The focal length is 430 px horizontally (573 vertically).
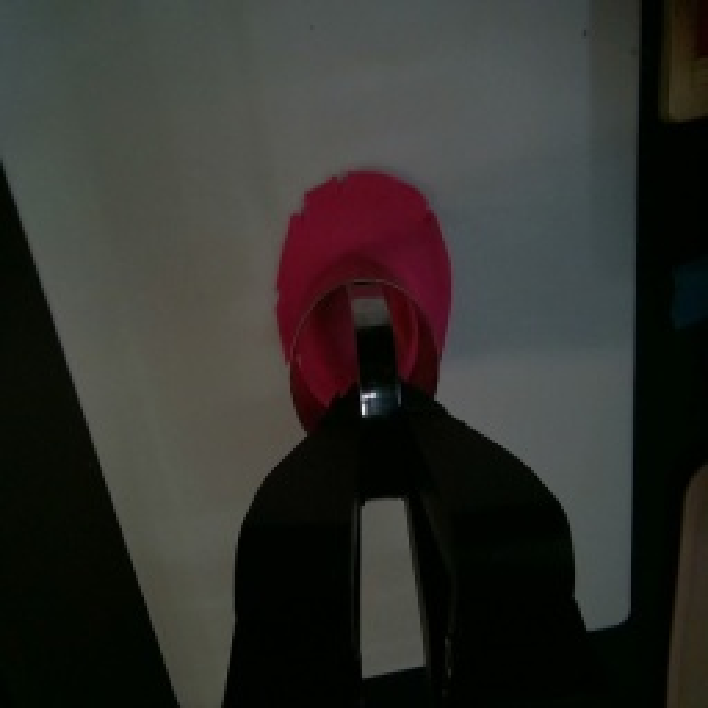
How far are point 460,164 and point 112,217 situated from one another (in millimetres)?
168

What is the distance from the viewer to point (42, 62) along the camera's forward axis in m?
0.191

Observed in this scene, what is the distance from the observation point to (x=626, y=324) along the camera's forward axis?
22.3 cm

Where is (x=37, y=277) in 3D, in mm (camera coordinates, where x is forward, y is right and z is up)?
(212, -156, 29)

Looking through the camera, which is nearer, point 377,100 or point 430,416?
point 430,416

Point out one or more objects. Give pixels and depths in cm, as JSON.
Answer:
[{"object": "flat pink dough", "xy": [418, 239], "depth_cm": 20.8}]

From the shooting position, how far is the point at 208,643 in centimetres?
26.4

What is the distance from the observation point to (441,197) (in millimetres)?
209

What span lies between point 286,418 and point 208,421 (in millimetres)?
42

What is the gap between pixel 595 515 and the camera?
243 millimetres

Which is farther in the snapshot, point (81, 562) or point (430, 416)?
point (81, 562)

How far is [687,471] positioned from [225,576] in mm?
265

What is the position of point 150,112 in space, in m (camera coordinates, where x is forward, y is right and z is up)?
(0.197, -0.092, 0.084)

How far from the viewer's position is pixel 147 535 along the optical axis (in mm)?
245

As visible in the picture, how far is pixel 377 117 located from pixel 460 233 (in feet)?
0.189

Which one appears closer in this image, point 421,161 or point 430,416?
point 430,416

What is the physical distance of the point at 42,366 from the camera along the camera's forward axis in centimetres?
22.2

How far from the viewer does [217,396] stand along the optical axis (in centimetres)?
23.0
